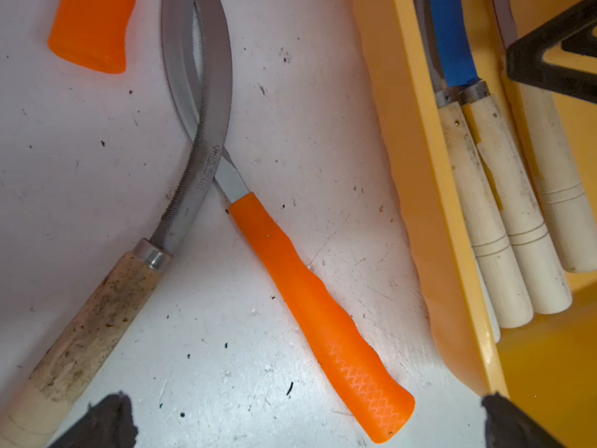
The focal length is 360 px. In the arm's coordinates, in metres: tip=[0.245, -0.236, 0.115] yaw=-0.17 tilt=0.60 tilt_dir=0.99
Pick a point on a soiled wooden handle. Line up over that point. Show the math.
Soiled wooden handle: pixel (97, 325)
Going straight down, the gripper lands at: (248, 327)
Offset right in the picture ≈ -0.070 m
Offset up in the picture ≈ 0.009 m
Picture right, in the arm's axes = (cos(yaw), sin(yaw)) = (cos(-0.17), sin(-0.17)) = (0.986, -0.169)
Picture up, in the arm's axes = (-sin(yaw), cos(yaw)) = (0.169, 0.986)
Move = offset right × picture right + offset up × picture up = -0.070 × (0.986, -0.169) + 0.009 × (0.169, 0.986) = (-0.067, 0.021) m
Target = tip + move = (0.245, -0.236) + (-0.067, 0.021) = (0.178, -0.215) m
Length of the move = √((-0.067)² + 0.021²) = 0.070 m
Lined up before the move (within 0.02 m)? 0.070 ≥ 0.02, so no
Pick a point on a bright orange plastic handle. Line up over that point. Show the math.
Bright orange plastic handle: pixel (318, 314)
Going straight down, the gripper lands at: (248, 327)
Offset right in the picture ≈ 0.035 m
Offset up in the picture ≈ 0.008 m
Picture right, in the arm's axes = (cos(yaw), sin(yaw)) = (cos(-0.17), sin(-0.17)) = (0.986, -0.169)
Picture up, in the arm's axes = (-sin(yaw), cos(yaw)) = (0.169, 0.986)
Move = offset right × picture right + offset up × picture up = 0.035 × (0.986, -0.169) + 0.008 × (0.169, 0.986) = (0.036, 0.002) m
Target = tip + move = (0.245, -0.236) + (0.036, 0.002) = (0.281, -0.234) m
Length of the move = √(0.036² + 0.002²) = 0.036 m
Lined up before the move (within 0.02 m)? 0.036 ≥ 0.02, so no
